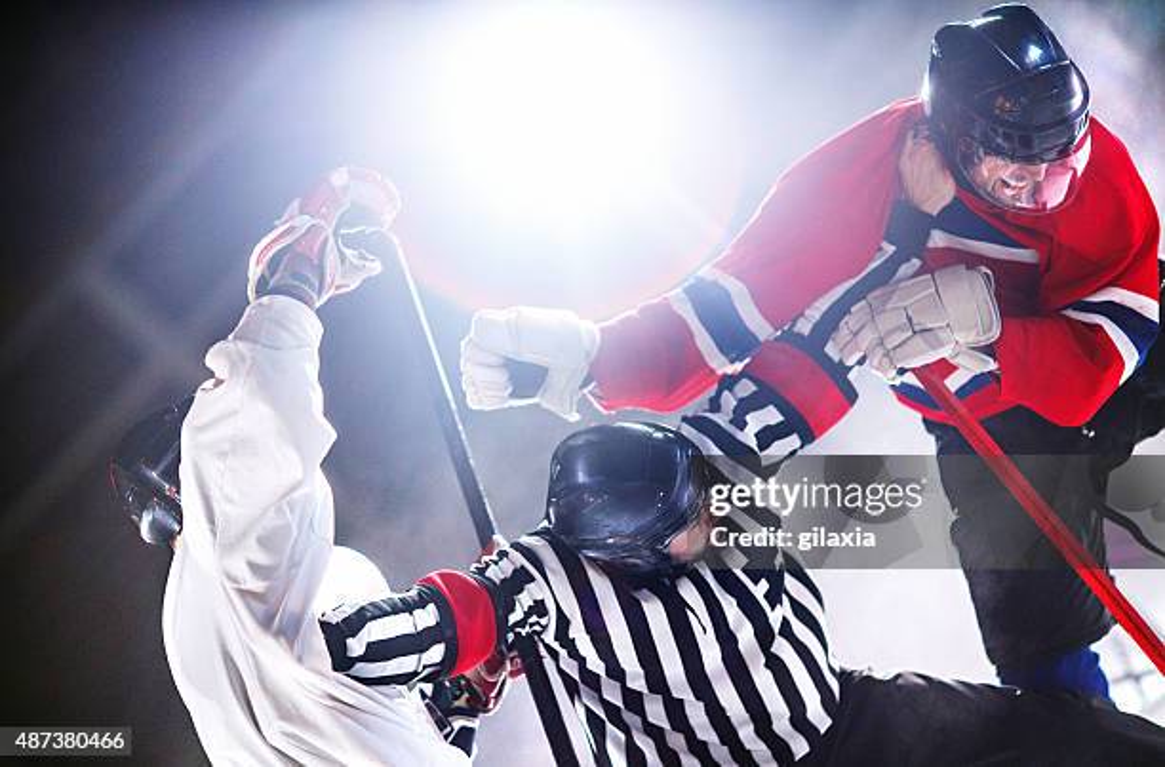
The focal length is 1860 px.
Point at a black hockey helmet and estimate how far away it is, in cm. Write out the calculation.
Position in the image: (625, 493)
Endpoints: (547, 514), (709, 474)
Size in the image = sqrt((709 - 547)^2 + (514 - 474)^2) = 167 px
Physical size: about 24.7 cm
Depth = focal length * physical size / size in the image = 1860 * 24.7 / 167 = 275.1 cm
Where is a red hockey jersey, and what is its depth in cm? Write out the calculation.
Position in the image: (838, 248)
Endpoints: (602, 324), (1154, 263)
Size in the image = sqrt((1154 - 602)^2 + (324 - 263)^2) = 555 px
Physical size: about 87.4 cm
Depth = focal length * physical size / size in the image = 1860 * 87.4 / 555 = 292.9 cm
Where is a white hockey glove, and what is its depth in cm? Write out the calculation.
Position in the image: (924, 322)
Endpoints: (832, 343), (998, 307)
Size in the image = sqrt((998 - 832)^2 + (343 - 307)^2) = 170 px
Physical size: about 26.0 cm
Depth = focal length * physical size / size in the image = 1860 * 26.0 / 170 = 284.5 cm
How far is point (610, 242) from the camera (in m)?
3.555
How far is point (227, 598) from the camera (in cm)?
276.5
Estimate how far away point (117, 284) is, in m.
3.587
